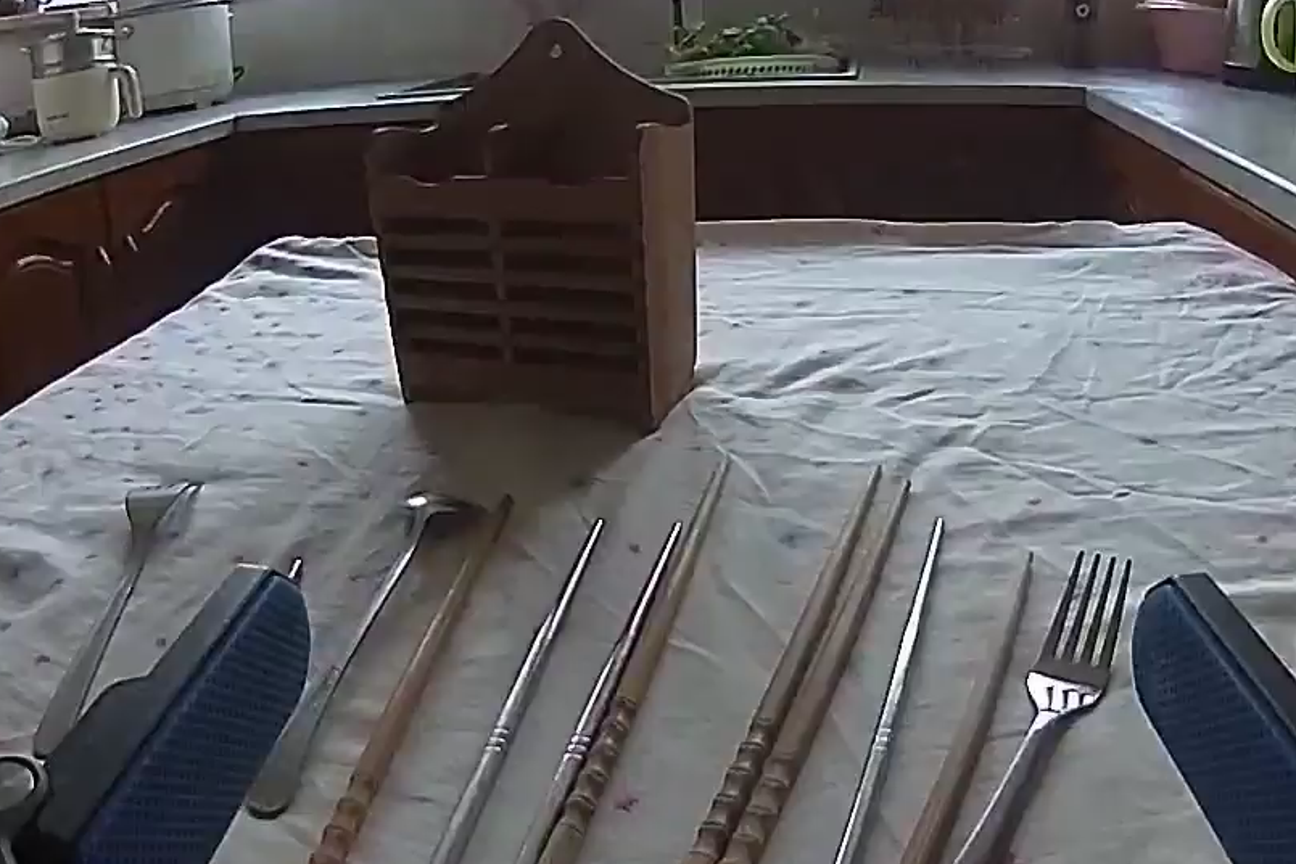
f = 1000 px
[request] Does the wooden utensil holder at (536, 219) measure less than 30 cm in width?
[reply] Yes.
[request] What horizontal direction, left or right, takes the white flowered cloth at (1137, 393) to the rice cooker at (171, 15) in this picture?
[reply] left
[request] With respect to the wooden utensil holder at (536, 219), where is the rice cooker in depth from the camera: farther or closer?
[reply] farther
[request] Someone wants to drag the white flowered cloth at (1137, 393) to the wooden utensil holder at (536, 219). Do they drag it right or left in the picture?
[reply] left
